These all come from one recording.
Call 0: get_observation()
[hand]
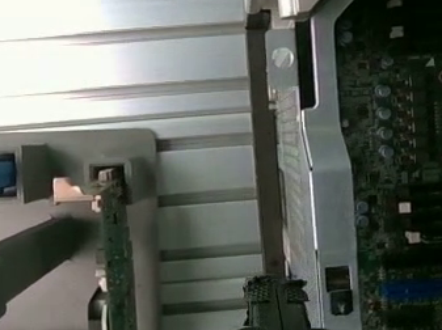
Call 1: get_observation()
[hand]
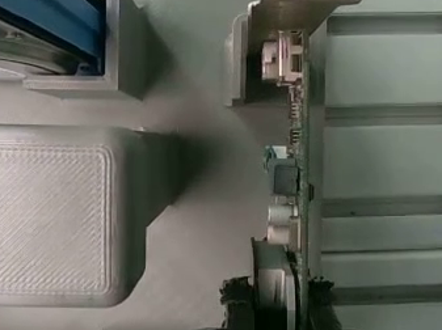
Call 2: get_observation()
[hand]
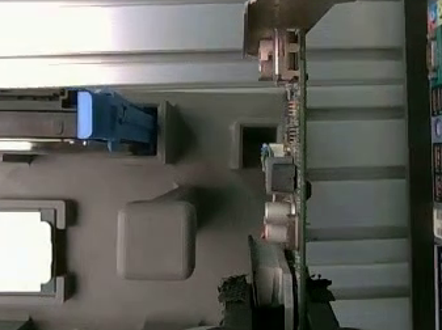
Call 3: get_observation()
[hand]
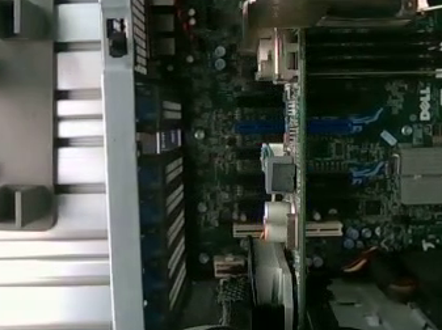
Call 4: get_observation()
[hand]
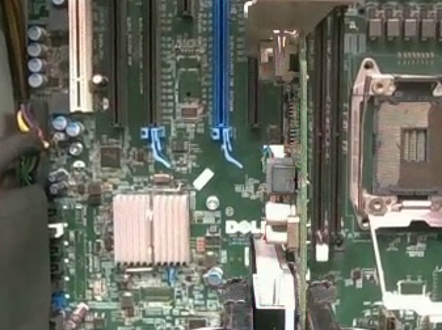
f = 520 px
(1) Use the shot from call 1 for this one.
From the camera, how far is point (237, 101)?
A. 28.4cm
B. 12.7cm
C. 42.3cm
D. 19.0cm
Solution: D
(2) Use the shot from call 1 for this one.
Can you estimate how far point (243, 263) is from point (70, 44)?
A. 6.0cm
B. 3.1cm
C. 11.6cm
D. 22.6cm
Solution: C
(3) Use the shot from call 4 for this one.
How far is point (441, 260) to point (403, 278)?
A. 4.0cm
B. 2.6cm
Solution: B
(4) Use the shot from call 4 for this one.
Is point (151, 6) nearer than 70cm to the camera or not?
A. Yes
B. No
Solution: A
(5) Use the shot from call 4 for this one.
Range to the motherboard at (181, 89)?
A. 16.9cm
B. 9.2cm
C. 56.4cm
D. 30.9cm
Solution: D
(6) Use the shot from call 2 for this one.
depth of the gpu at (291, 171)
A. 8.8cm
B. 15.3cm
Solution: B
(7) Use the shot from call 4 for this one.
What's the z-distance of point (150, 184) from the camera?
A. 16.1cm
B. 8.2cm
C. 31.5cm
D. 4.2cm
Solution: C
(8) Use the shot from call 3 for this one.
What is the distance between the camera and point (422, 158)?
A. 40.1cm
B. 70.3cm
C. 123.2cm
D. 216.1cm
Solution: A
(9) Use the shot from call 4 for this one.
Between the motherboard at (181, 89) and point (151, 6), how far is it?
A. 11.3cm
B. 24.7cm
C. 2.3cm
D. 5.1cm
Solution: D
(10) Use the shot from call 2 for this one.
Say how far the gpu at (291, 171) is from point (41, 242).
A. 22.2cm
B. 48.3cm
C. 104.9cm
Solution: A
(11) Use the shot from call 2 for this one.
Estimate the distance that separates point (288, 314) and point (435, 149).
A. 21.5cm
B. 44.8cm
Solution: A
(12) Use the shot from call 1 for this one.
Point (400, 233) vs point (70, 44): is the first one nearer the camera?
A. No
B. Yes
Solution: A
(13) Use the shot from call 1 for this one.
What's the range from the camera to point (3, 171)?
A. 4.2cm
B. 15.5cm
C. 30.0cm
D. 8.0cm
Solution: D
